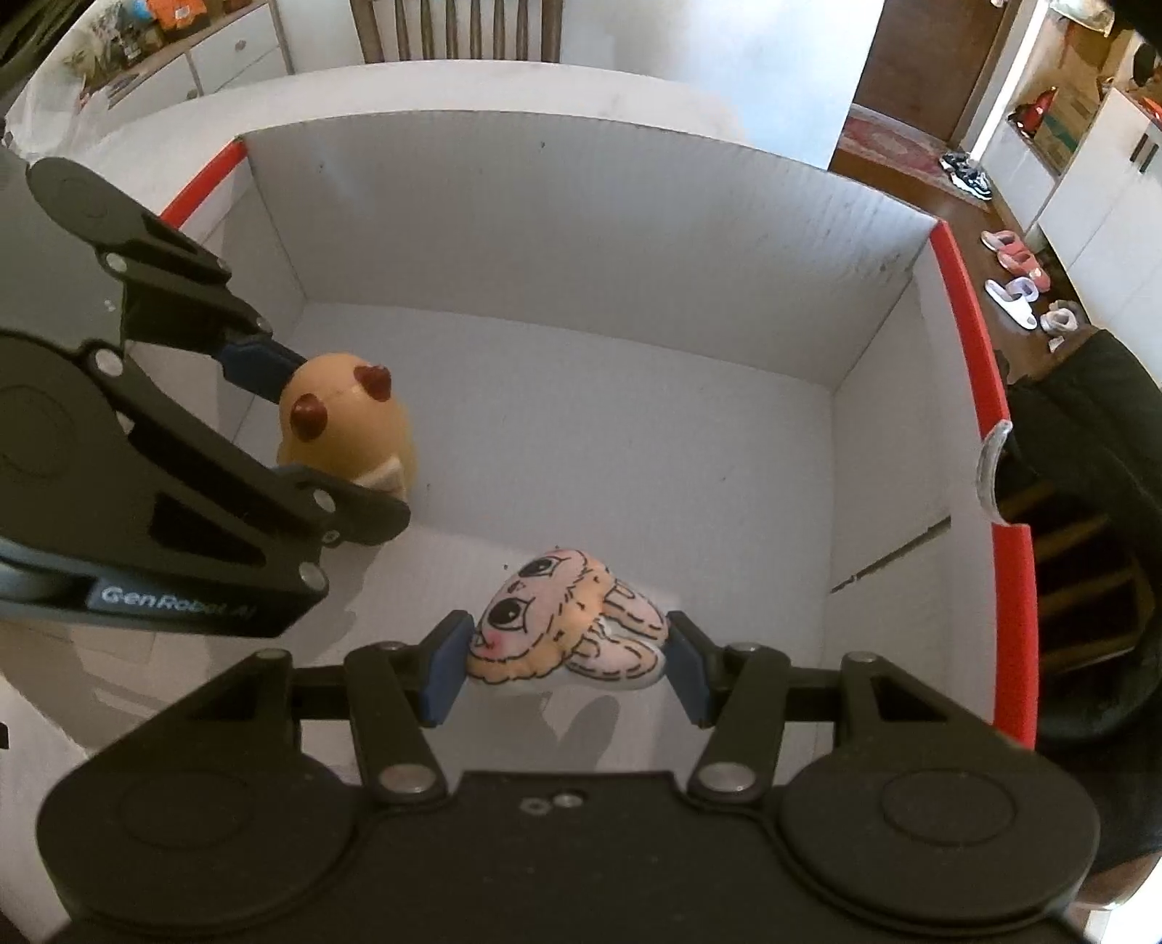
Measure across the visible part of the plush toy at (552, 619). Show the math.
Actual size: about 4.7 cm
Edges: (479, 620), (664, 618)
Size in the image = sqrt((664 - 479)^2 + (620 - 618)^2) = 185 px
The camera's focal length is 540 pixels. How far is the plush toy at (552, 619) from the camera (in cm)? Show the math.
Distance = focal length * actual size / size in the image = 540 * 4.7 / 185 = 13.7 cm
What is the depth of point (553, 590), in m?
0.136
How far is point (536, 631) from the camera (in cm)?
12.9
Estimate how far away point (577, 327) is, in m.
0.240
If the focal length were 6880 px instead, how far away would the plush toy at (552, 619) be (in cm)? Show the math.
Distance = focal length * actual size / size in the image = 6880 * 4.7 / 185 = 174.8 cm
